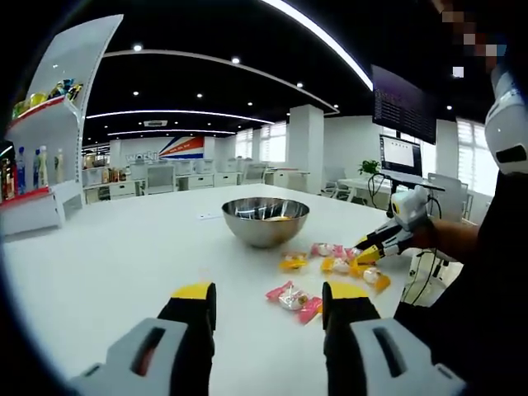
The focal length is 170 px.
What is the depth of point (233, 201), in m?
0.45
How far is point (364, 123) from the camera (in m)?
4.14
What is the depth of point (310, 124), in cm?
409.8
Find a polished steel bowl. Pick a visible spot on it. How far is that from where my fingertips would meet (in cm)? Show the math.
Where the fingertips would meet: pixel (266, 268), depth ≈ 12.4 cm
Polished steel bowl: pixel (262, 222), depth ≈ 30.5 cm
Forward = object depth − fingertip depth = 30.5 − 12.4 = 18.1 cm
Right of the fingertips ≈ -0.9 cm
Down from the fingertips ≈ -1.3 cm
Total distance = √(forward² + right² + down²) = √(18.1² + (-0.9)² + (-1.3)²) = 18.2 cm
